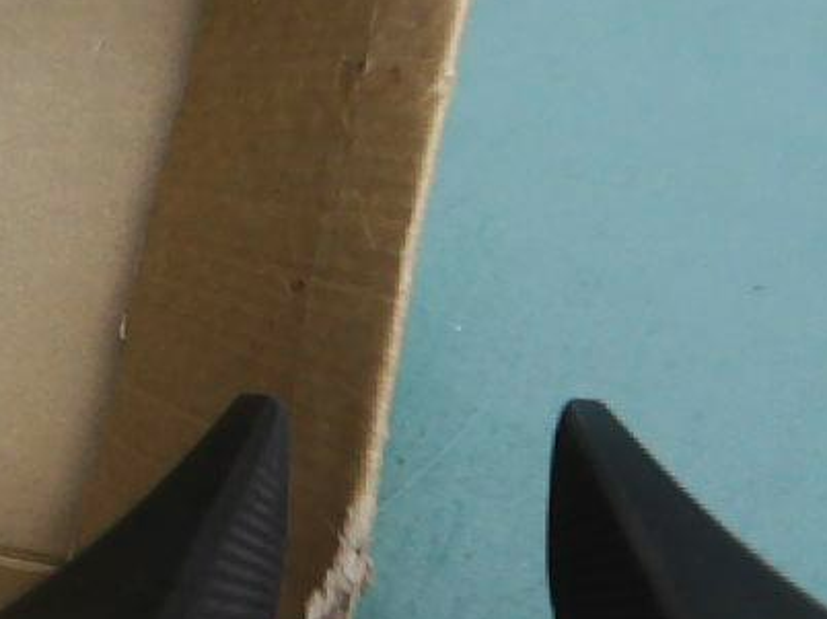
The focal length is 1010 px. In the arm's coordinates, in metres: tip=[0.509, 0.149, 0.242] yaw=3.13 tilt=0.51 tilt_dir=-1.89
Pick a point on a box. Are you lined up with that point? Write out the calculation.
Box: pixel (108, 25)
Going straight down, the gripper lands at: (363, 426)
Gap right in the picture ≈ -0.058 m
Gap up in the picture ≈ 0.097 m
Picture right, in the arm's axes = (cos(yaw), sin(yaw)) = (cos(3.13), sin(3.13)) = (-1.000, 0.012)
Picture up, in the arm's axes = (-sin(yaw), cos(yaw)) = (-0.012, -1.000)
Move = gap right × picture right + gap up × picture up = -0.058 × (-1.000, 0.012) + 0.097 × (-0.012, -1.000) = (0.057, -0.098) m
New position = tip + move = (0.509, 0.149) + (0.057, -0.098) = (0.566, 0.051) m
Distance to move = √(0.057² + (-0.098)²) = 0.113 m
Lined up (within 0.02 m)? 0.113 ≥ 0.02, so no
